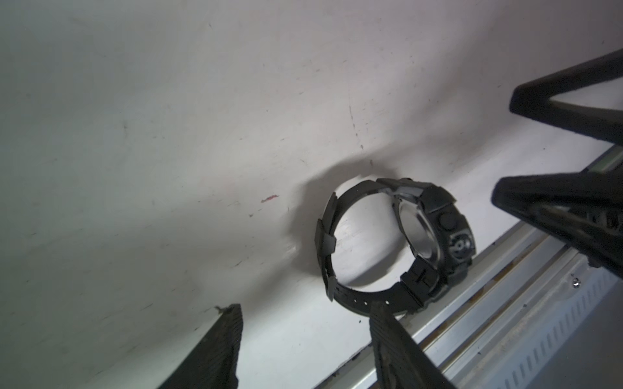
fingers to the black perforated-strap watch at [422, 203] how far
74 millimeters

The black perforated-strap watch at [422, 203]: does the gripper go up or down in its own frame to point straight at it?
up

